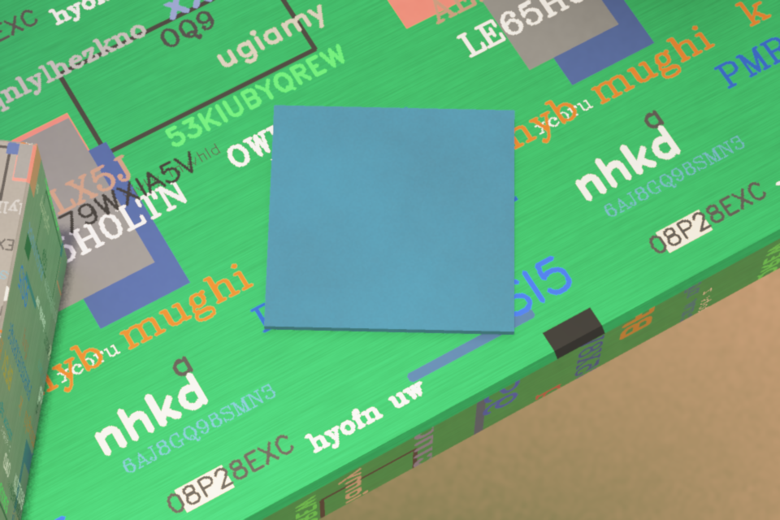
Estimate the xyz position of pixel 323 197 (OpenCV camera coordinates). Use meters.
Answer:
(-0.020, -0.019, 0.760)

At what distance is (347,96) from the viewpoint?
777 millimetres

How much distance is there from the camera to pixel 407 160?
765 mm

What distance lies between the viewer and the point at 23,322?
69.1cm

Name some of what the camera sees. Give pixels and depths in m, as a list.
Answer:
- tile (392, 220): 0.757 m

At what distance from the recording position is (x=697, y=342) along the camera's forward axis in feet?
5.51

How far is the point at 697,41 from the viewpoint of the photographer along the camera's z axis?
0.79 metres

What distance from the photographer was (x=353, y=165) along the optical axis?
764mm

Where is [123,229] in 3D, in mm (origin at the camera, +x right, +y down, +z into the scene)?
(-79, -9, 758)

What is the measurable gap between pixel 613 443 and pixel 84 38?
91.6 cm

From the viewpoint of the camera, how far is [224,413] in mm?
733

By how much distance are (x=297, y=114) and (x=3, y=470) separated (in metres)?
0.15

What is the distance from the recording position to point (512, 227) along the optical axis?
75.6 centimetres

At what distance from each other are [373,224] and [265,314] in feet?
0.14

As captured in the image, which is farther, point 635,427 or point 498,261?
point 635,427

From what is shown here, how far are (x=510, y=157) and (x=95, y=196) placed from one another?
0.12 m

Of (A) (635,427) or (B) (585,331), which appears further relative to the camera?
(A) (635,427)
